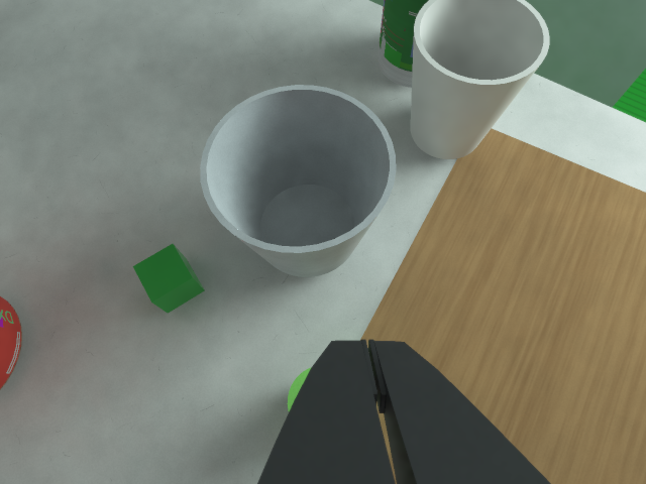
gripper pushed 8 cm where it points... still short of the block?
yes

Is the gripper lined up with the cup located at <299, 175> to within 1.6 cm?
no

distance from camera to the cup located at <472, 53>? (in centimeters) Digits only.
27.4

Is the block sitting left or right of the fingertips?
left

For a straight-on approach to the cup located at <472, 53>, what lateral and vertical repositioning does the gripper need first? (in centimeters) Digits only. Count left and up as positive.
(-8.4, +8.6)

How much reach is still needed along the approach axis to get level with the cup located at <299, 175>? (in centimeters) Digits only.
17.7

